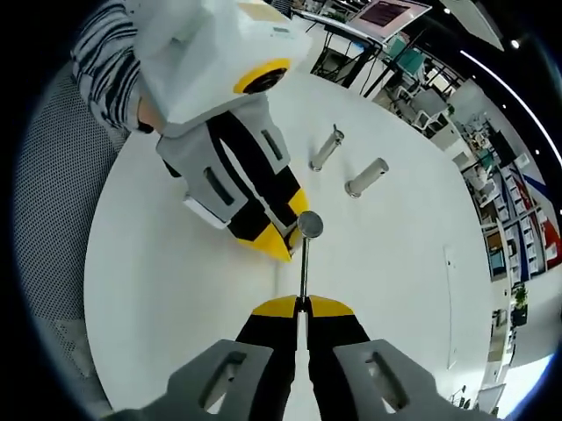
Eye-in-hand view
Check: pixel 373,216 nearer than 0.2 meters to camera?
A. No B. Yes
A
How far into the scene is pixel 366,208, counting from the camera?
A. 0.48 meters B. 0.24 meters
B
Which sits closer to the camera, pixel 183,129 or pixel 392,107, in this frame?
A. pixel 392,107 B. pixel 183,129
B
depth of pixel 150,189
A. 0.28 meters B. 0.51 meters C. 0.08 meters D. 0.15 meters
D
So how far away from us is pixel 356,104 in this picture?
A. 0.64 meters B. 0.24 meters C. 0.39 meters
C
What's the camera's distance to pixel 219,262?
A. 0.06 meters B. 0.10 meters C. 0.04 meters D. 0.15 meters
D
